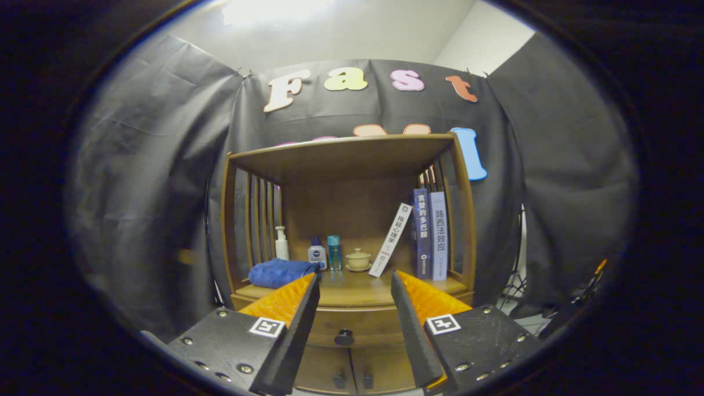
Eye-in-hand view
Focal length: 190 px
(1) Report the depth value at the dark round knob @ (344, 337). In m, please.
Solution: 0.270
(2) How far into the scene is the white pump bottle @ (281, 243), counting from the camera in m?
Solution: 0.585
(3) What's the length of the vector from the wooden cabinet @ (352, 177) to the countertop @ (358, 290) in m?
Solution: 0.427
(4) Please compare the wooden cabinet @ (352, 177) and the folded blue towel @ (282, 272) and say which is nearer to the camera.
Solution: folded blue towel
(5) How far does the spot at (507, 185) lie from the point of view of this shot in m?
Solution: 0.746
